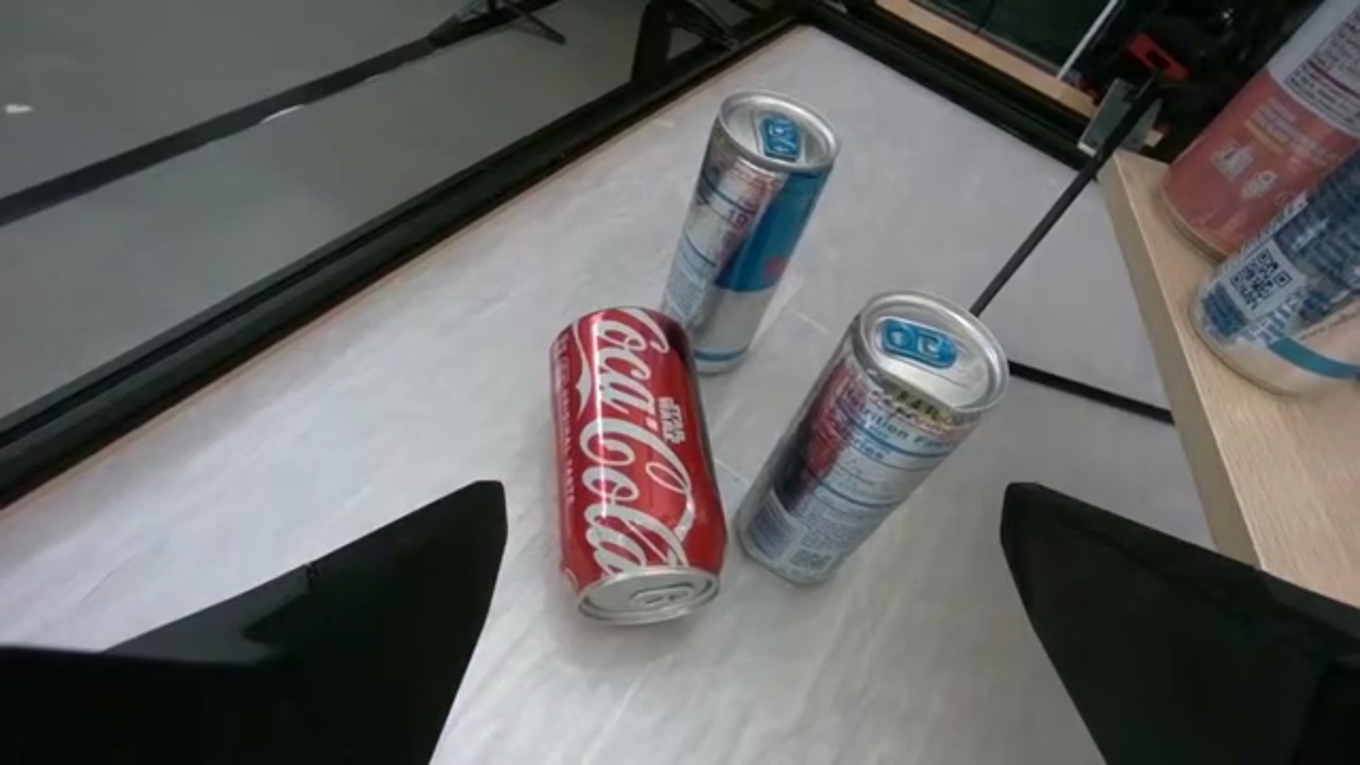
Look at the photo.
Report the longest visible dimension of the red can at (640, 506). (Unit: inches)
Roughly 4.9 in.
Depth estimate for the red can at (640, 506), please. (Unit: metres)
Its depth is about 0.241 m.
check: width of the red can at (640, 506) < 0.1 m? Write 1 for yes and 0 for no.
1
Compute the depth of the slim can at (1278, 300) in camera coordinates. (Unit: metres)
The camera is 0.210 m from the slim can at (1278, 300).
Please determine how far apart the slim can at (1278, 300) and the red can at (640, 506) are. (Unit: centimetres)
~21.2 cm
